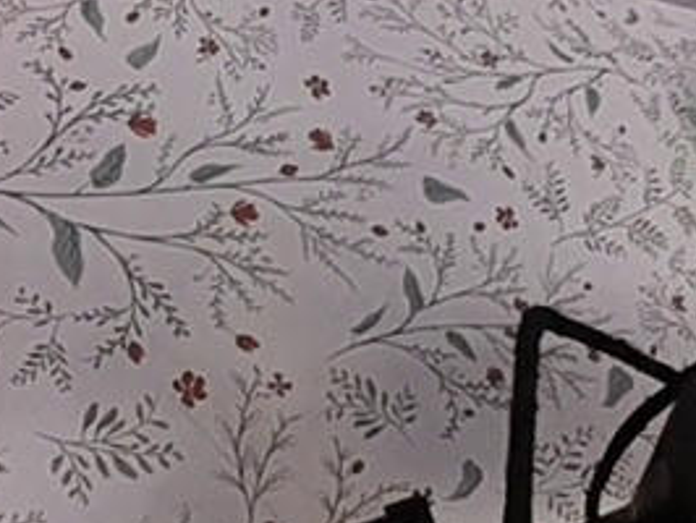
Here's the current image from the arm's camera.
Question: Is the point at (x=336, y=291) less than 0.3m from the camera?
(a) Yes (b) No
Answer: b

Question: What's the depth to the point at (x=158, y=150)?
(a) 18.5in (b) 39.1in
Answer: a

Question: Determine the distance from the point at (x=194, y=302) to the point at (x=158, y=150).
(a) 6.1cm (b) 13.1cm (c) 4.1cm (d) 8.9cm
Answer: d

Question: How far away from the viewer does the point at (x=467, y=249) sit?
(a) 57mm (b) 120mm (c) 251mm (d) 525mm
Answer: d

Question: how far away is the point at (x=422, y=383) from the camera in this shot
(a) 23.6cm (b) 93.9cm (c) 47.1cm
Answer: c

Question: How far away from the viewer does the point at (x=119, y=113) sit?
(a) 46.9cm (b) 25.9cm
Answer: a

